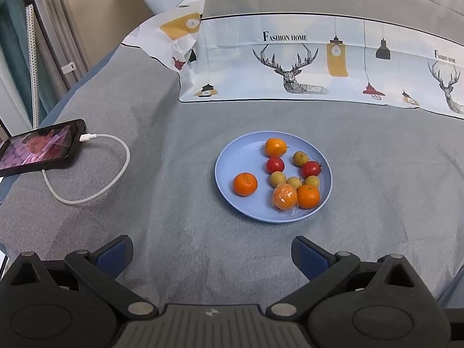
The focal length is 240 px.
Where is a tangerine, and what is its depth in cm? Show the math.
Pixel: (245, 182)
Edge pixels: (232, 184), (257, 184)
Size in the image = 257 - 232 = 25 px
Actual size ≈ 3.8 cm
Distance = focal length × actual size / size in the image = 240 × 3.8 / 25 = 36.5 cm
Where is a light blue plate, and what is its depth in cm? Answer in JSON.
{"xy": [243, 154], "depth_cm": 43.1}
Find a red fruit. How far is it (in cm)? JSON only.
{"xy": [274, 165], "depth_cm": 39.6}
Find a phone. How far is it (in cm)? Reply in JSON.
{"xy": [50, 147], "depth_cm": 24.8}
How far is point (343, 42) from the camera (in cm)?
54.1
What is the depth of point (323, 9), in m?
0.497
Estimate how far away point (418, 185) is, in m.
0.346
